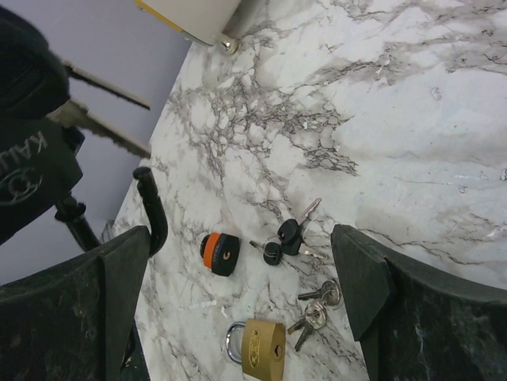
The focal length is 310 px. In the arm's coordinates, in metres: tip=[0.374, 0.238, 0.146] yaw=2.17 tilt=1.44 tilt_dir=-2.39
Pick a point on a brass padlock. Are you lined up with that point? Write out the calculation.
Brass padlock: pixel (261, 360)
Where the gripper would land if lowered straight down: (240, 230)
Offset right in the picture ≈ -0.110 m, after correcting for the viewing angle (in raw pixels, the point is right of the landing spot)
Offset up in the picture ≈ -0.057 m
Picture right, in the arm's axes = (cos(yaw), sin(yaw)) = (cos(2.17), sin(2.17)) = (-0.564, 0.826)
Picture up, in the arm's axes = (-sin(yaw), cos(yaw)) = (-0.826, -0.564)
Move = offset right × picture right + offset up × picture up = -0.110 × (-0.564, 0.826) + (-0.057) × (-0.826, -0.564) = (0.109, -0.059) m
New position = tip + move = (0.374, 0.238) + (0.109, -0.059) = (0.483, 0.179) m
Length of the move = √(0.109² + (-0.059)²) = 0.124 m
Lined up (within 0.02 m)? 0.124 ≥ 0.02, so no
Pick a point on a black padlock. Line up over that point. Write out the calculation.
Black padlock: pixel (219, 246)
Where the gripper would land if lowered straight down: (240, 230)
Offset right in the picture ≈ -0.164 m
Offset up in the picture ≈ 0.055 m, after correcting for the viewing angle (in raw pixels, the point is below the landing spot)
Picture right, in the arm's axes = (cos(yaw), sin(yaw)) = (cos(2.17), sin(2.17)) = (-0.564, 0.826)
Picture up, in the arm's axes = (-sin(yaw), cos(yaw)) = (-0.826, -0.564)
Move = offset right × picture right + offset up × picture up = -0.164 × (-0.564, 0.826) + 0.055 × (-0.826, -0.564) = (0.047, -0.166) m
New position = tip + move = (0.374, 0.238) + (0.047, -0.166) = (0.421, 0.072) m
Length of the move = √(0.047² + (-0.166)²) = 0.173 m
Lined up before moving (within 0.02 m)? 0.173 ≥ 0.02, so no
